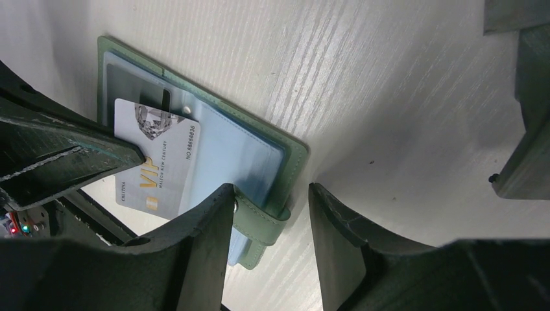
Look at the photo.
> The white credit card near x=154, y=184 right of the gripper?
No
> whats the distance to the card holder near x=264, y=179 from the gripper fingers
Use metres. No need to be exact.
0.01 m, roughly.
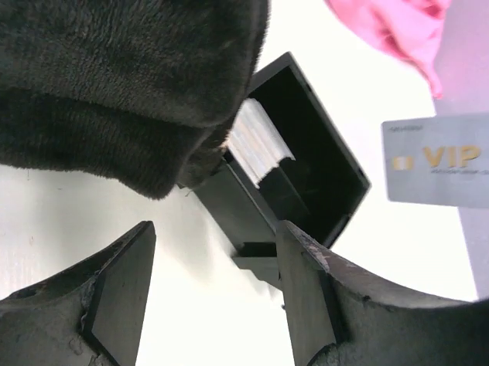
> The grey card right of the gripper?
Yes
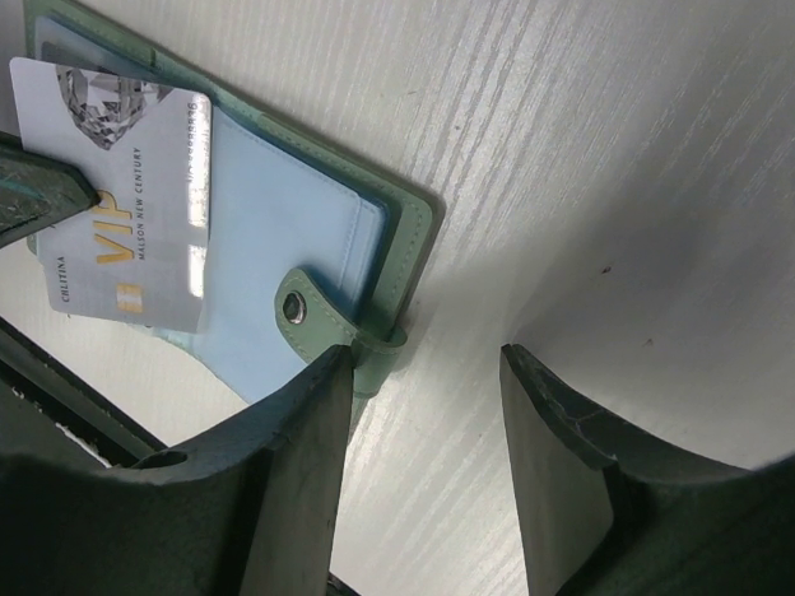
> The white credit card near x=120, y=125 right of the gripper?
No
